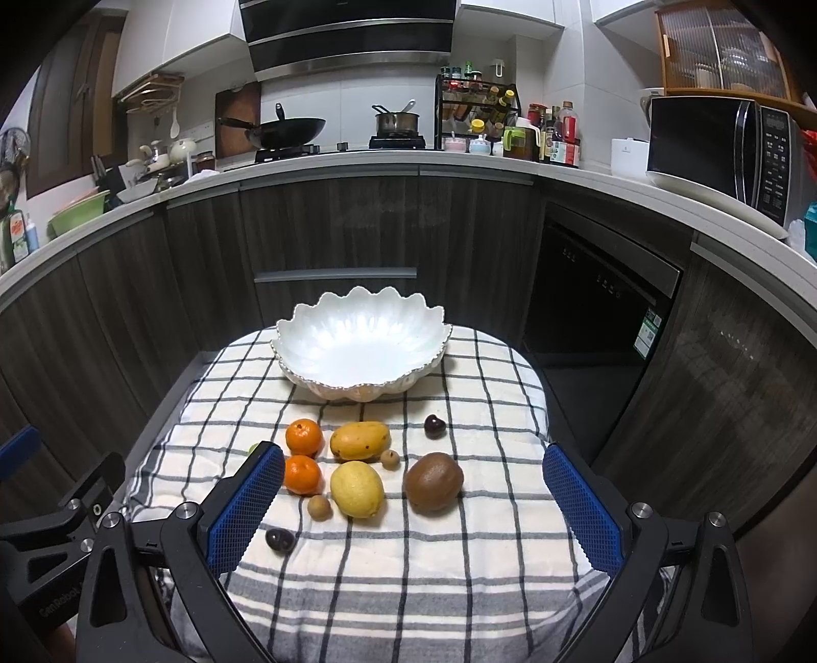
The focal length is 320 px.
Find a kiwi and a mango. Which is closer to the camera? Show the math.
Kiwi: pixel (432, 484), depth ≈ 29.5 cm
Mango: pixel (361, 440), depth ≈ 35.6 cm
Comparison: 29.5 < 35.6
Answer: kiwi
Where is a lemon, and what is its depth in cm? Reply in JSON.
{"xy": [356, 486], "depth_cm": 28.3}
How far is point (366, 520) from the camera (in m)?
0.299
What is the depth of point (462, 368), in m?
0.519
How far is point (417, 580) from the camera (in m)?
0.244
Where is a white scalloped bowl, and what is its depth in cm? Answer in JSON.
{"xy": [361, 346], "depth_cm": 55.9}
